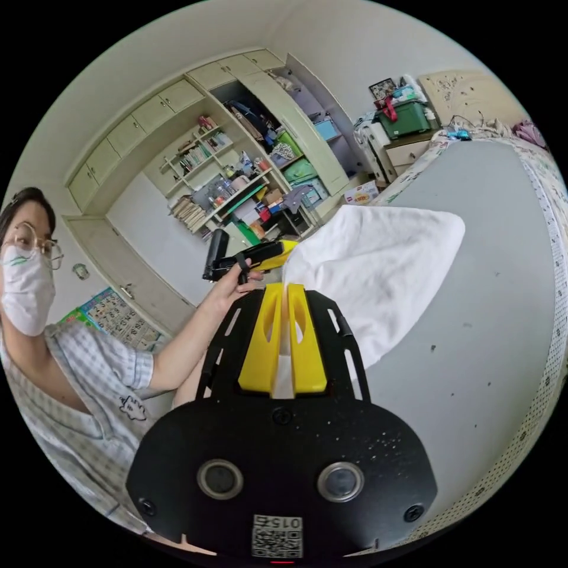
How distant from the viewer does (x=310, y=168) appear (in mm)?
2556

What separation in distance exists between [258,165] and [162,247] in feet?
7.724

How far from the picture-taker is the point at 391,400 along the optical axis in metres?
0.195

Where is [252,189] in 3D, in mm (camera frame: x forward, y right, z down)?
(2567, -573, -1703)

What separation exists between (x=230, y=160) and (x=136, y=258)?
8.580ft

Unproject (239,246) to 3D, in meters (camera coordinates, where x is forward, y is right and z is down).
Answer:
(2.639, -0.760, -0.680)

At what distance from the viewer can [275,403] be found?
1.95 inches

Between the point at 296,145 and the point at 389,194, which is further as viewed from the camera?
the point at 296,145

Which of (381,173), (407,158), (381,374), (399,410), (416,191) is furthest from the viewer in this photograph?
(381,173)

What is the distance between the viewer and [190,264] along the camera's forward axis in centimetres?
305.5

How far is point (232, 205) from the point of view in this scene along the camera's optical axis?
8.233 feet

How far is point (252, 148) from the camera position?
2218 millimetres

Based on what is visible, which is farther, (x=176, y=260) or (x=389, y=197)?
(x=176, y=260)

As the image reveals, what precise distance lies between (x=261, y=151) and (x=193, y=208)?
1416mm

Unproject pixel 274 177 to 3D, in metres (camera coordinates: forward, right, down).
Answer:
(2.454, -0.190, -1.855)

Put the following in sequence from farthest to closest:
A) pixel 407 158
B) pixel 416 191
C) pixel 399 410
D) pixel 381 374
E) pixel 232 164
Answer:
pixel 232 164, pixel 407 158, pixel 416 191, pixel 381 374, pixel 399 410

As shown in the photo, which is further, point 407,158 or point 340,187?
point 340,187

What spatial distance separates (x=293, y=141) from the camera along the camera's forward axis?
7.362 ft

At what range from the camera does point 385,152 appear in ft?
5.375

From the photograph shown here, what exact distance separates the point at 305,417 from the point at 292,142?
3.402 metres

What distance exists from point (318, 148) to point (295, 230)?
5.486 feet

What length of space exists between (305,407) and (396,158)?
2.713 metres

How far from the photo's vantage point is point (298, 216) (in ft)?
8.770
